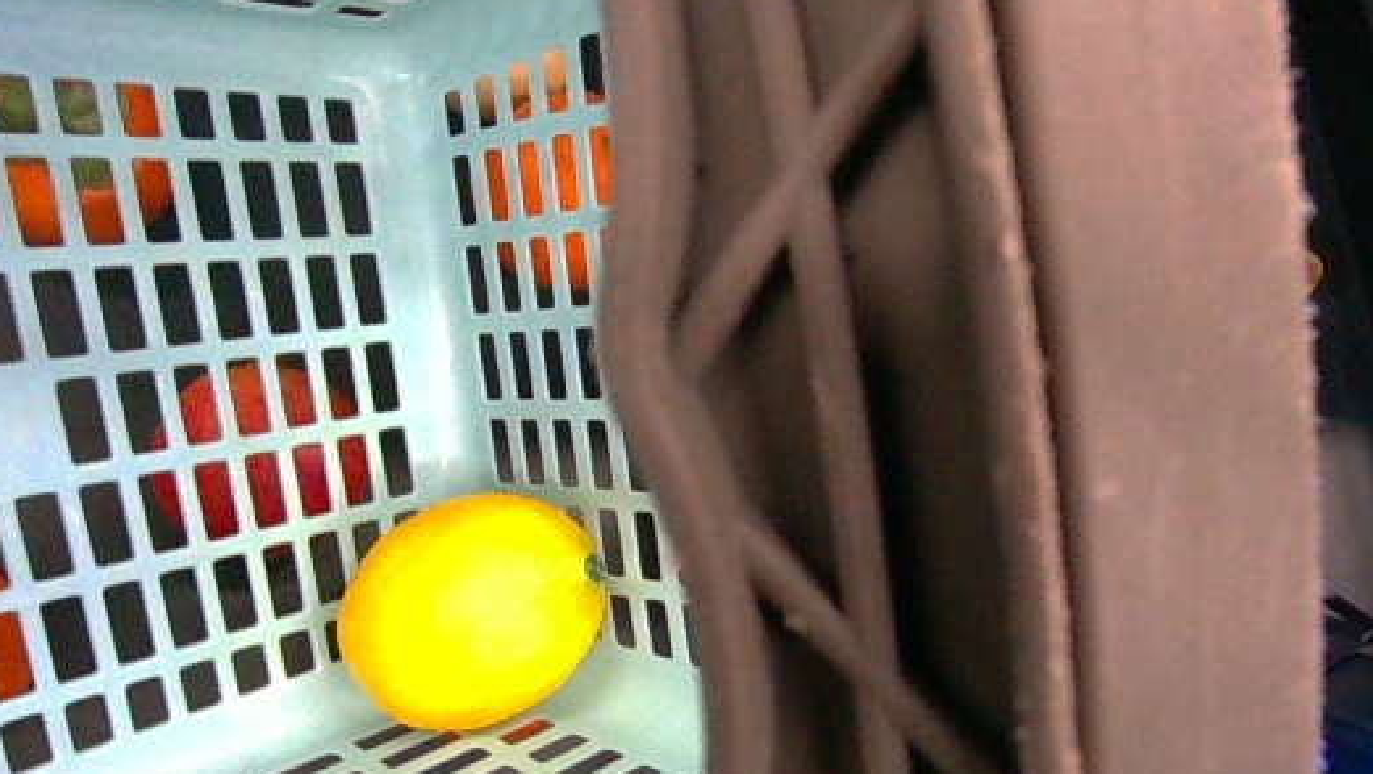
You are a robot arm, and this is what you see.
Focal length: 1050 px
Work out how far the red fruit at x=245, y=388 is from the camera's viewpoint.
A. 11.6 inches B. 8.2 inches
A
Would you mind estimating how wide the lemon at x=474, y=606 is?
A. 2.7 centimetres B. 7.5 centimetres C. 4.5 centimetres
B
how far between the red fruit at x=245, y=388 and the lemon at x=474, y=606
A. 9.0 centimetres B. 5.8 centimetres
A
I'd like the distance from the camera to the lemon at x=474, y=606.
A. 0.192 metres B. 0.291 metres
B
